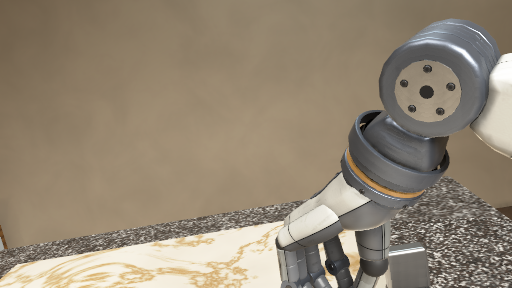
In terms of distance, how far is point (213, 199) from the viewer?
2934 millimetres

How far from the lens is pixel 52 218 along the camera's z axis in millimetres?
2991

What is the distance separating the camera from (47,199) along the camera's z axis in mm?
2966

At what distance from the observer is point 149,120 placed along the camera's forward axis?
2.843m

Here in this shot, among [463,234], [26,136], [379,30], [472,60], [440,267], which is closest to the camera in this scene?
[472,60]

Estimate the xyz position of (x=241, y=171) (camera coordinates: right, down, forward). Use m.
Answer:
(-0.090, 0.172, 2.892)

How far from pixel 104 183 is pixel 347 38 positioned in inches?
68.57

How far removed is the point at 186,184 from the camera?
291.9 cm

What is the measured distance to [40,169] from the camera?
2926mm

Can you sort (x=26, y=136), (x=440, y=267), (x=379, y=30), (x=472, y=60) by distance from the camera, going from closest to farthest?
(x=472, y=60) → (x=440, y=267) → (x=379, y=30) → (x=26, y=136)

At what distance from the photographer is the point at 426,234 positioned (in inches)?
38.62

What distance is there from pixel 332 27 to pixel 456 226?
1.911 metres

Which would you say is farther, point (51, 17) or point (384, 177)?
point (51, 17)

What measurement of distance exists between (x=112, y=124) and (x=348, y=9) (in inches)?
61.93

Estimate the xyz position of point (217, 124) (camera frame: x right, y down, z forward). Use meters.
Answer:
(-0.236, -0.119, 2.836)

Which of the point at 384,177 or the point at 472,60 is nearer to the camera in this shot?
the point at 472,60

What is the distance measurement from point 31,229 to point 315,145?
75.23 inches

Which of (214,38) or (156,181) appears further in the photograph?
(156,181)

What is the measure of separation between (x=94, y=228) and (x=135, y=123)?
0.752 meters

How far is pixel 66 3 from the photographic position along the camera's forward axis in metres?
2.716

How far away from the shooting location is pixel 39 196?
296.3 centimetres

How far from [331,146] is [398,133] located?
259.6cm

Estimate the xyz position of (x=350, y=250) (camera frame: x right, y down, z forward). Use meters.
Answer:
(0.180, 0.203, 0.885)
